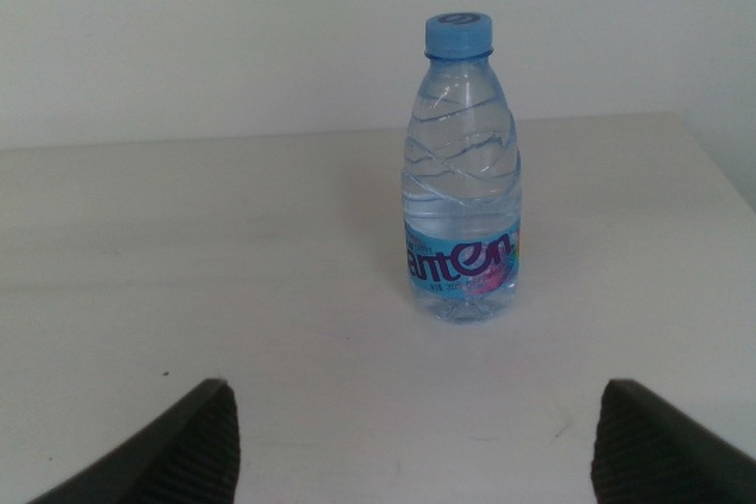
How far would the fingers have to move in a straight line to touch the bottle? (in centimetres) 20.9
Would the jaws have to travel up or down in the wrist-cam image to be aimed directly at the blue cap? up
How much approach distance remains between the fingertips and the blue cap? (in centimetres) 19.8
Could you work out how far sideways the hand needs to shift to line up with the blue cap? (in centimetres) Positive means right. 2.5
